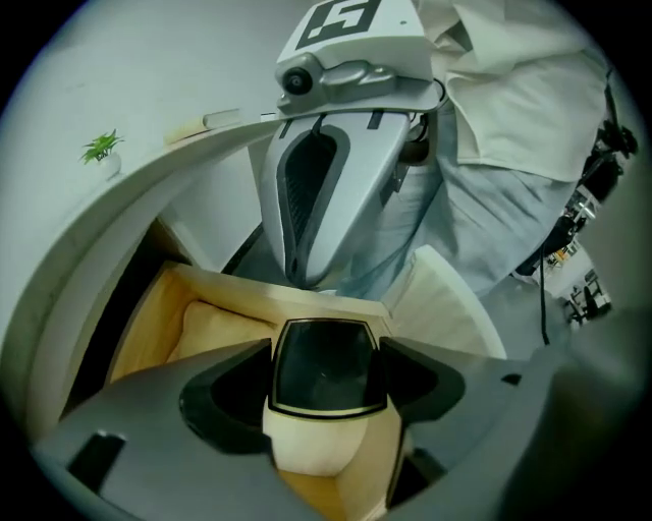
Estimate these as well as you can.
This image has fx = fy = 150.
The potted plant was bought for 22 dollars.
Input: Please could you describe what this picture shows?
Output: A fisheye view shows a gripper holding a dark-topped, pale-bodied object over a light wooden container, with another white and grey robotic gripper, a curved white table and a small potted plant nearby.
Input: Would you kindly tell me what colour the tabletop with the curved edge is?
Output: White
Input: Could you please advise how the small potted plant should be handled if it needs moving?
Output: Gently, by its pot, kept upright
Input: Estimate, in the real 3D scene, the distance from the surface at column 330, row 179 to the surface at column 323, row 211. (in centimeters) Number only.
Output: 1.7
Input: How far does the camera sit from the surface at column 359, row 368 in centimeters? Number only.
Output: 8.6
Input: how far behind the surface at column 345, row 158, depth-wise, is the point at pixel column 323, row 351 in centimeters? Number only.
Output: 2.7
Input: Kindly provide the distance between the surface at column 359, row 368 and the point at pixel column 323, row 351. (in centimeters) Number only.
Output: 2.6
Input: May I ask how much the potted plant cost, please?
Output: 22 dollars
